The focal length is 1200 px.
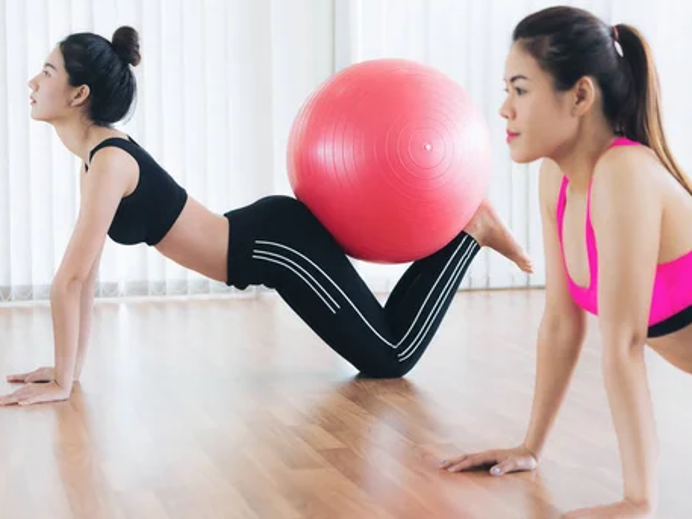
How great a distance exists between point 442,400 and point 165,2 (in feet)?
7.91

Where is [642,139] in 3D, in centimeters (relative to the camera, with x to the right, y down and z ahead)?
(47, -19, 189)

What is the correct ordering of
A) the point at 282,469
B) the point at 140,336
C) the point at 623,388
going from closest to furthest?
the point at 623,388 < the point at 282,469 < the point at 140,336

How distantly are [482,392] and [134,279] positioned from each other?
2.10 m

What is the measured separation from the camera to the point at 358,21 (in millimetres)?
4908

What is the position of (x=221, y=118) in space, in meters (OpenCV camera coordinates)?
(-0.49, -0.56, 4.76)

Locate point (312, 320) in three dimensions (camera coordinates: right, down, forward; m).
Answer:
(-0.09, 0.16, 3.07)

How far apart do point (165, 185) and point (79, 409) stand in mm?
585

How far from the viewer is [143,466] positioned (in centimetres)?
227

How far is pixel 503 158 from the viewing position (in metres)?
5.05

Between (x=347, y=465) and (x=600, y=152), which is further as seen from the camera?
(x=347, y=465)

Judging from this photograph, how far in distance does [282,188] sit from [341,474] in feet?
9.07

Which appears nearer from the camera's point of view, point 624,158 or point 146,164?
point 624,158

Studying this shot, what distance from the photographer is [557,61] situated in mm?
1878

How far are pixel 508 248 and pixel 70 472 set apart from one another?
1.39m

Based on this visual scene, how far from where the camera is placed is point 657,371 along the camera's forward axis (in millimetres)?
3234

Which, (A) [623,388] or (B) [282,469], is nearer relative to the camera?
(A) [623,388]

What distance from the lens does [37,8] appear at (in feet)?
14.9

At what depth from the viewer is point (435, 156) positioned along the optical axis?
2862 millimetres

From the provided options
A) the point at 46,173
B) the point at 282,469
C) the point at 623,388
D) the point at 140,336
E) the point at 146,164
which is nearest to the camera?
the point at 623,388

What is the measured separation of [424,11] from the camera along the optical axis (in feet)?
16.1

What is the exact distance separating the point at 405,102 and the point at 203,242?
0.61 m

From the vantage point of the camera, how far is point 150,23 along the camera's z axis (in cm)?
464
